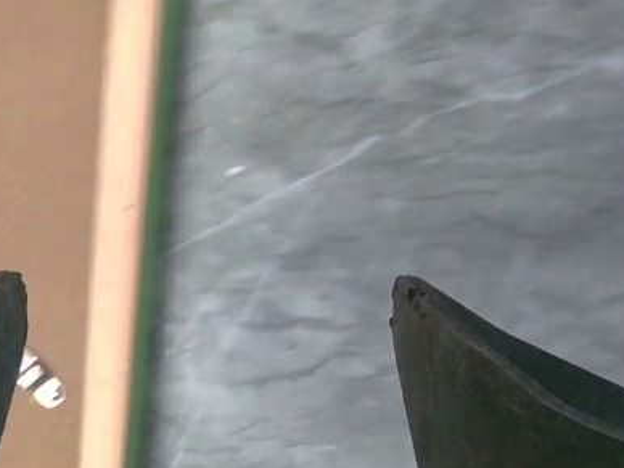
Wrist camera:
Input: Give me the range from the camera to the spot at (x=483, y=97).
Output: The spot at (x=483, y=97) sits about 21.7 centimetres away.
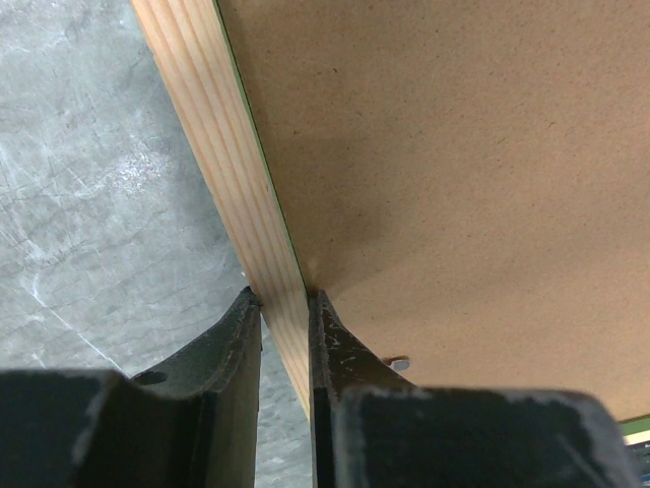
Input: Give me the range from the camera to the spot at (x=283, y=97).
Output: The spot at (x=283, y=97) sits about 10.8 centimetres away.
